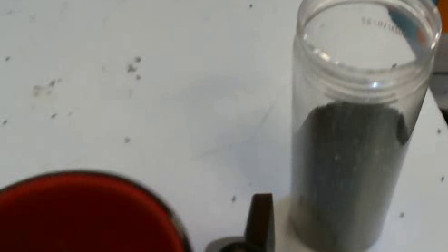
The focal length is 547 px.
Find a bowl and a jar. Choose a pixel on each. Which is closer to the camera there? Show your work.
Bowl: pixel (82, 233), depth: about 34.4 cm
Jar: pixel (358, 124), depth: about 23.8 cm
Depths: 23.8 < 34.4
Closer: jar
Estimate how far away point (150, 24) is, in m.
0.486
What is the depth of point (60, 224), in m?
0.338
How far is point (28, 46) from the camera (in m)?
0.470
